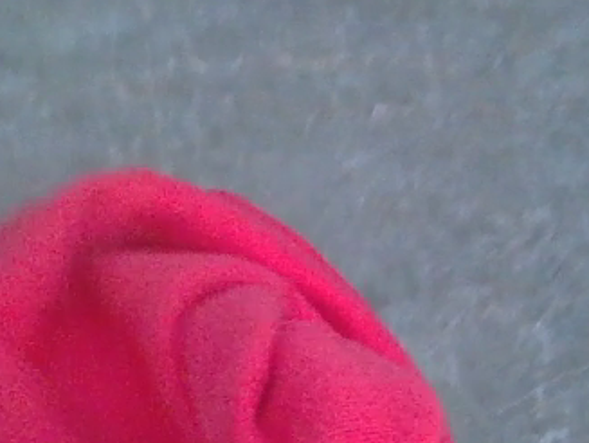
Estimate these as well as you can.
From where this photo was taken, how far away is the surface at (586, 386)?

46.6 centimeters

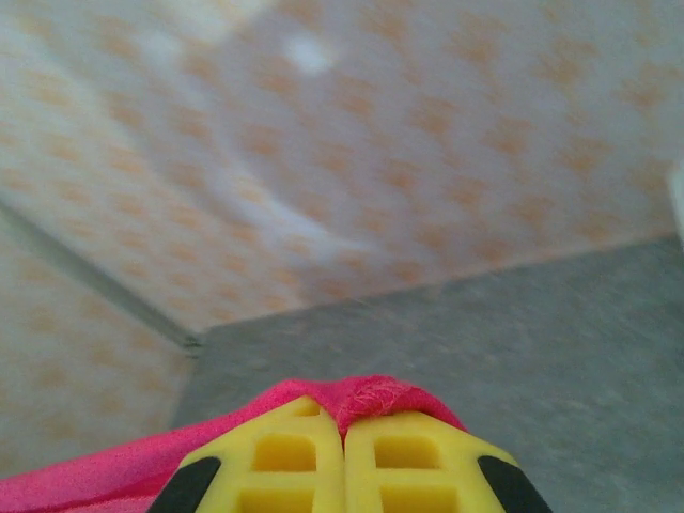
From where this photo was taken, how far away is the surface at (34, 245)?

74.0 centimeters

